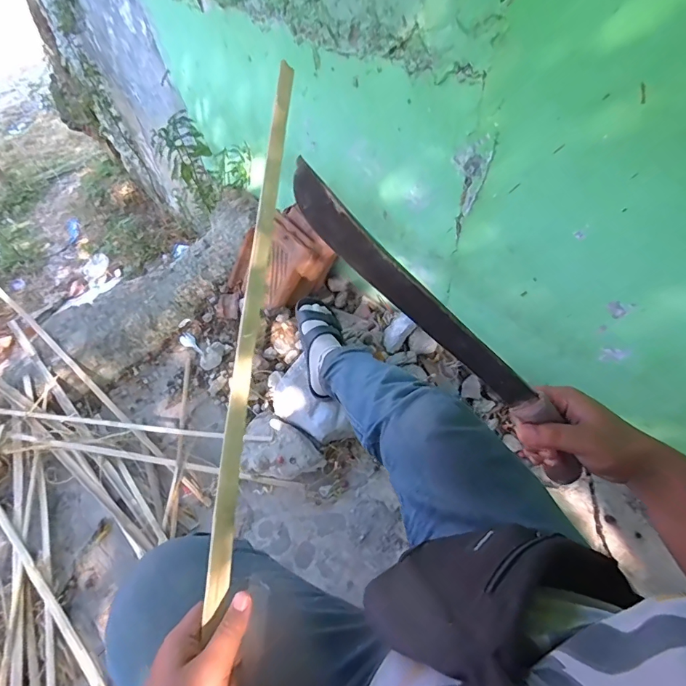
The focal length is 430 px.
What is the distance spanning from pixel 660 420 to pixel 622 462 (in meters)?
0.487

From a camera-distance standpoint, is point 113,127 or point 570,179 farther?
point 113,127

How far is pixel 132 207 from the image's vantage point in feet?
7.373

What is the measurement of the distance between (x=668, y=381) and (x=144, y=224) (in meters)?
2.142

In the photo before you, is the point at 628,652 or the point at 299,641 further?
the point at 299,641

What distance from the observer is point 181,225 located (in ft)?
6.645

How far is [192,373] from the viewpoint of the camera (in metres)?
1.139

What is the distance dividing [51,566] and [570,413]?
3.219ft

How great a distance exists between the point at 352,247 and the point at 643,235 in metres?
0.485

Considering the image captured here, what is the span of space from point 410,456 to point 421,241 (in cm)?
50.7

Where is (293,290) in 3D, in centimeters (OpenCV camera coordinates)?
(-13.8, -14.6, 118.6)

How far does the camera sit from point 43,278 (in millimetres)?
2021

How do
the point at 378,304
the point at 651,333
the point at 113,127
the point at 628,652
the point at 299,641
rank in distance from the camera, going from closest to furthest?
the point at 628,652 < the point at 299,641 < the point at 651,333 < the point at 378,304 < the point at 113,127

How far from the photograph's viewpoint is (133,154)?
2039mm

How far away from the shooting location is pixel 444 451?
53.5 cm

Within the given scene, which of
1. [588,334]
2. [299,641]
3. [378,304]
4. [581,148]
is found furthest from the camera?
[378,304]

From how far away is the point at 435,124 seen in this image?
724mm

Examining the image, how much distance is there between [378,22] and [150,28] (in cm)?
92.4

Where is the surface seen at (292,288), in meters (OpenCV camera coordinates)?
(-0.139, -0.152, 1.183)

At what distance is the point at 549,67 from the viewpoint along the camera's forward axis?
0.554 metres

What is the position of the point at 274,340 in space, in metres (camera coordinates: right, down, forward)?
(-0.188, -0.007, 1.171)

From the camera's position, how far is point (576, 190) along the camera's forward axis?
61.4 centimetres

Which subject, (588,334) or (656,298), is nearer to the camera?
(656,298)
